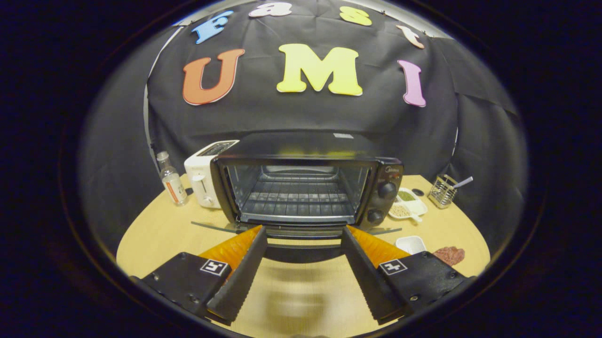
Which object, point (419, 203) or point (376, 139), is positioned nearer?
point (419, 203)

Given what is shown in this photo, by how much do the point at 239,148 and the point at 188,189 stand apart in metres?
0.361

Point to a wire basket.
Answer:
(443,190)

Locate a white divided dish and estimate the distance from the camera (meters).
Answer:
[408,204], 0.382 meters

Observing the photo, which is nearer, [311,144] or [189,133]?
[311,144]

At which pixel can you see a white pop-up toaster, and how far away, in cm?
(201, 180), 31.2 cm

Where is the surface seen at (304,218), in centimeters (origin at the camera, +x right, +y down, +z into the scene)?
(-0.1, 11.7, 31.4)

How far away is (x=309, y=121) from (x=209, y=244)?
0.586m

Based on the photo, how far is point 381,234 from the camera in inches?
11.99

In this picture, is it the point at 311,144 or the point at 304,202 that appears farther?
the point at 304,202

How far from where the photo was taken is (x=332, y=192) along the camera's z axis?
0.413 metres

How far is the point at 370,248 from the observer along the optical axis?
97 mm

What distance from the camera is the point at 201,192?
33.1cm

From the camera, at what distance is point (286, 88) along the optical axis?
51.7cm

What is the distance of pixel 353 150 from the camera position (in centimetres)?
27.4

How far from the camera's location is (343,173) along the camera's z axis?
428mm

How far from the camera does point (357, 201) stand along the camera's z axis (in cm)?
30.1

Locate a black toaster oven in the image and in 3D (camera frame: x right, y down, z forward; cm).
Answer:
(306, 182), at (0.3, 3.9, 45.3)

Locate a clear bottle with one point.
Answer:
[171, 180]

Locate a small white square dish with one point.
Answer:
(410, 244)

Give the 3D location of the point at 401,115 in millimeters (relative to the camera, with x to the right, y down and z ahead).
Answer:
(460, -306, 568)

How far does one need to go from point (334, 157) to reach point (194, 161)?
32.8cm

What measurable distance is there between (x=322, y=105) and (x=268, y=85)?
24.3cm
